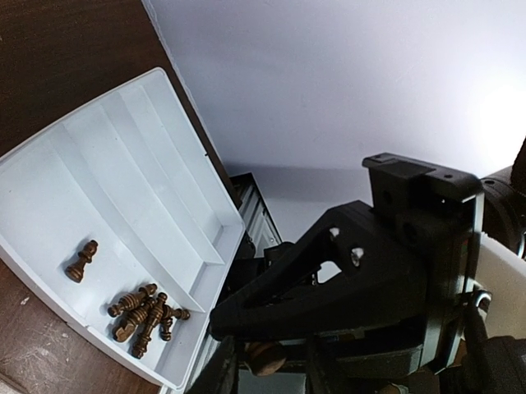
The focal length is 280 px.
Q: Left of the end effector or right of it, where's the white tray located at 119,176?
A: Left
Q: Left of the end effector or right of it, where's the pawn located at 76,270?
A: Left
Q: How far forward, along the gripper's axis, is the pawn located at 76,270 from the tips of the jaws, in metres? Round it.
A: 0.09 m
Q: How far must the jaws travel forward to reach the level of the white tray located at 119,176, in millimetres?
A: 193 mm
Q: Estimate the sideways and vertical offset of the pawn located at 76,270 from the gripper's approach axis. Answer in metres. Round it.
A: 0.17 m to the left; 0.04 m down
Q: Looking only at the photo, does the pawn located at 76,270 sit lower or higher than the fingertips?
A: Higher
